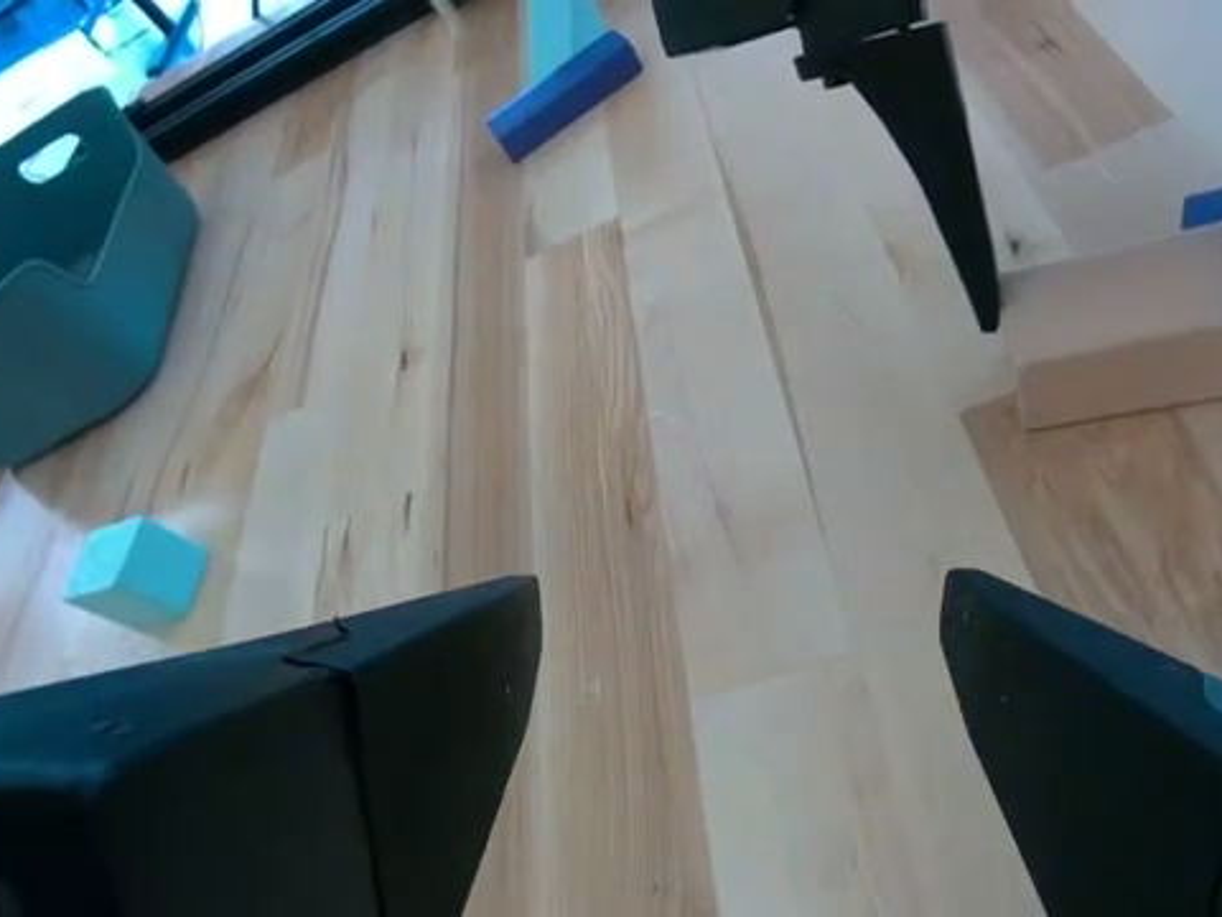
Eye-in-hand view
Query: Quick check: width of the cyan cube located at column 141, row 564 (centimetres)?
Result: 4.3 centimetres
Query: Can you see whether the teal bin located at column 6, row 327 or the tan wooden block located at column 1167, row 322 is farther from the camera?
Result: The teal bin
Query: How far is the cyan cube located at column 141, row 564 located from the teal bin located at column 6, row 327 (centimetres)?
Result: 15.0 centimetres
